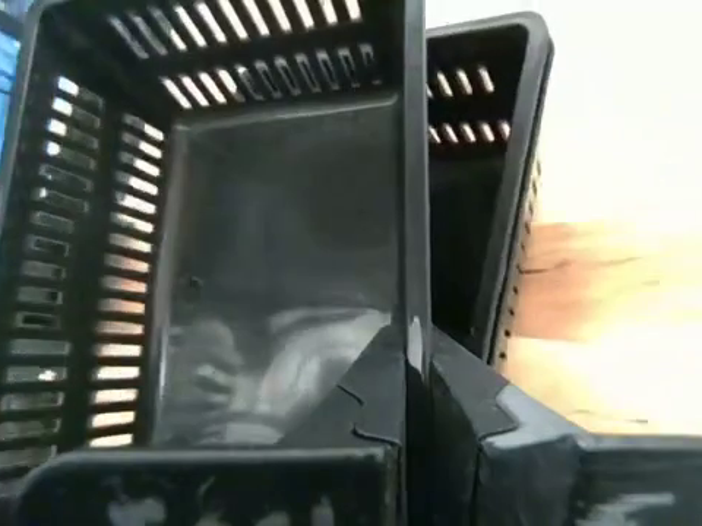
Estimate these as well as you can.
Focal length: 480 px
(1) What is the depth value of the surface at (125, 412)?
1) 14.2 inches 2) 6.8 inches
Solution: 2)
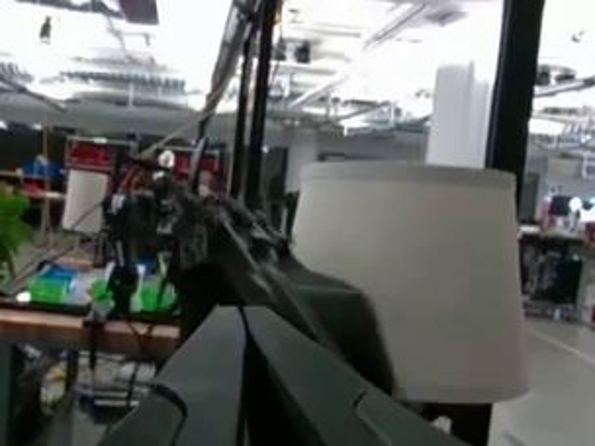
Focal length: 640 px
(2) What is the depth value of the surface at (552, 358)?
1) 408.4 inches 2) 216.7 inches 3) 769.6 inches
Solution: 2)
